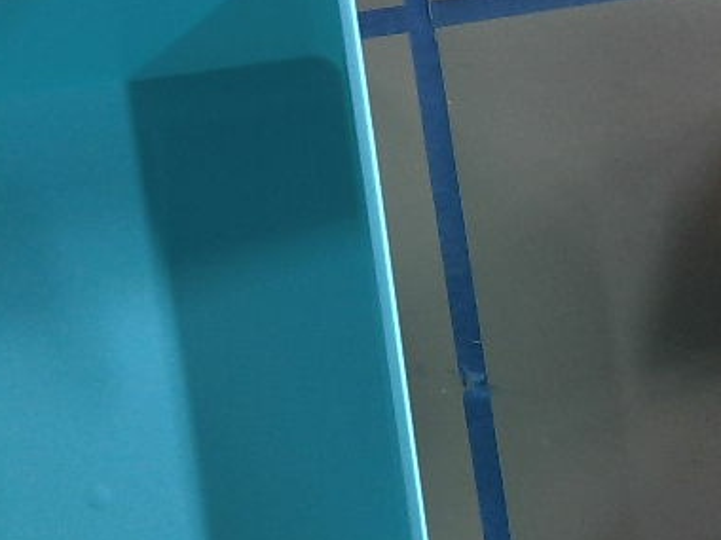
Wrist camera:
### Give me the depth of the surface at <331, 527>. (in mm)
Roughly 321mm

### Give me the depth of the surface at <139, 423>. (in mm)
Roughly 327mm

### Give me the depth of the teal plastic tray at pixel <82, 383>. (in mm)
Roughly 328mm

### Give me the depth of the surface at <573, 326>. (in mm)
Roughly 318mm

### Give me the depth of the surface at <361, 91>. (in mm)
Roughly 225mm

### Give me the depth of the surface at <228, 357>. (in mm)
Roughly 325mm

